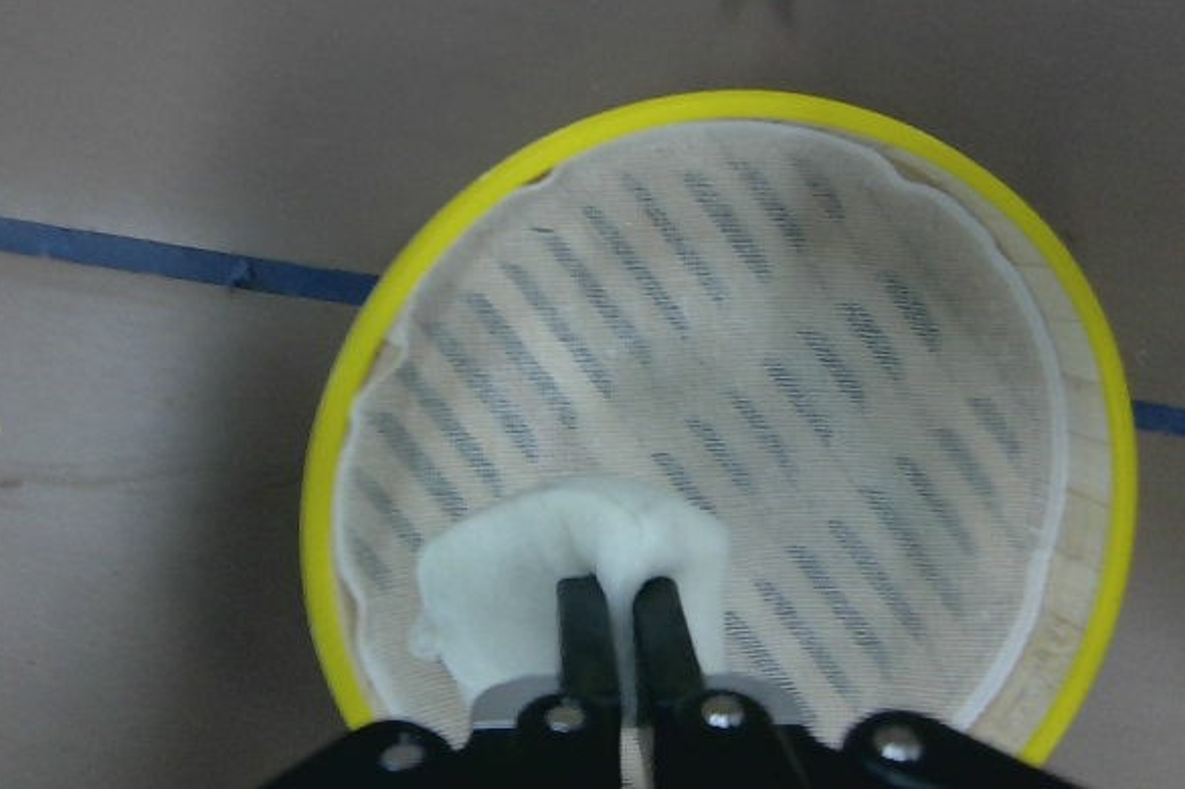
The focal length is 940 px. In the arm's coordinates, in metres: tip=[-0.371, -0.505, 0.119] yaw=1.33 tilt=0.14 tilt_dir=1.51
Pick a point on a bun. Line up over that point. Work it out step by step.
Bun: pixel (496, 595)
Where the gripper would land: (545, 498)
Offset right in the picture ≈ -0.019 m
Offset up in the picture ≈ 0.003 m
Picture right, in the arm's axes = (cos(yaw), sin(yaw)) = (cos(1.33), sin(1.33)) = (0.238, 0.971)
Picture up, in the arm's axes = (-sin(yaw), cos(yaw)) = (-0.971, 0.238)
Move = offset right × picture right + offset up × picture up = -0.019 × (0.238, 0.971) + 0.003 × (-0.971, 0.238) = (-0.007, -0.018) m
Target = tip + move = (-0.371, -0.505) + (-0.007, -0.018) = (-0.378, -0.523) m
Distance to move = √((-0.007)² + (-0.018)²) = 0.019 m
Already lined up (within 0.02 m)? 0.019 < 0.02, so yes
